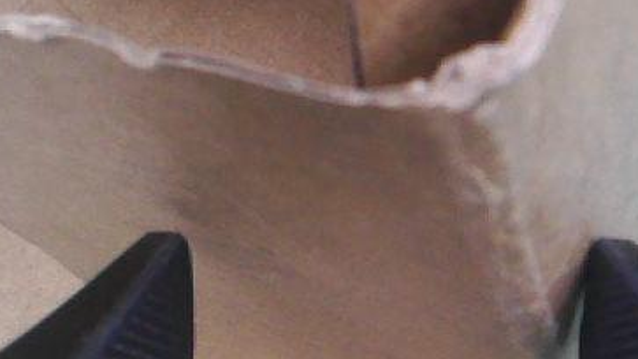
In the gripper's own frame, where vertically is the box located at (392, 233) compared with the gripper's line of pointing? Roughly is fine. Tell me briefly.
Just 2 cm up.
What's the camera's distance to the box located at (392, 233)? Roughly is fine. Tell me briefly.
10 cm.
